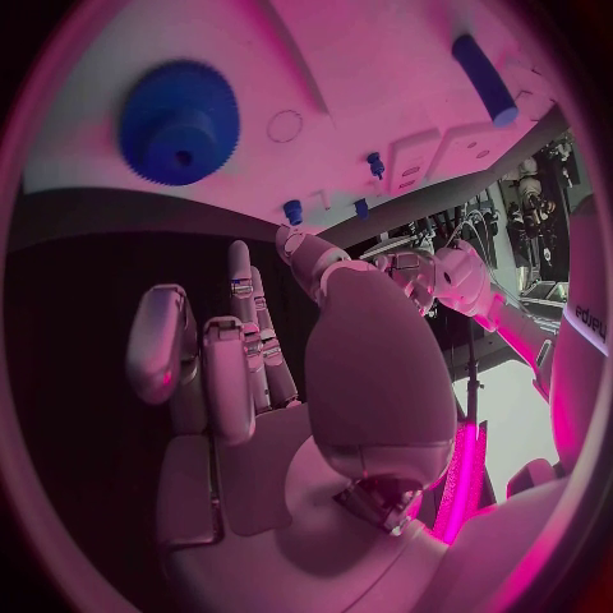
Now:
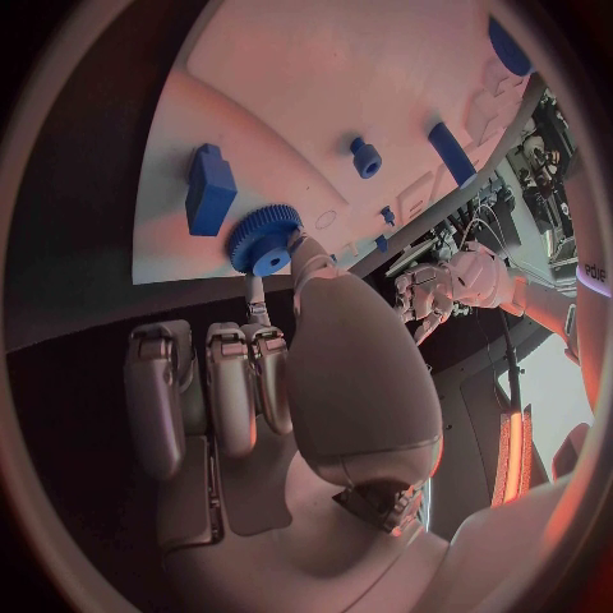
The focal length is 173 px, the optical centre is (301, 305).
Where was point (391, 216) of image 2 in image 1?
[380, 167]
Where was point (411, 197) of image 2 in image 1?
[409, 151]
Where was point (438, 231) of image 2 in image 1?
[418, 230]
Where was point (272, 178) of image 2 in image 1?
[194, 12]
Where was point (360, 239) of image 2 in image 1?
[336, 191]
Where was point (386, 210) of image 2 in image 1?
[374, 157]
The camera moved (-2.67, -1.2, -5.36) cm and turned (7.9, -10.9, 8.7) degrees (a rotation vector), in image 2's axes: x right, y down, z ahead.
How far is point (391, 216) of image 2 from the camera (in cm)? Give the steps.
In image 1: (380, 167)
Lens distortion: too large to triangulate
Depth by eye ≈ 18.8 cm
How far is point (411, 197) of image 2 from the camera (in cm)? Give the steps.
In image 1: (409, 151)
Lens distortion: too large to triangulate
Depth by eye ≈ 17.4 cm
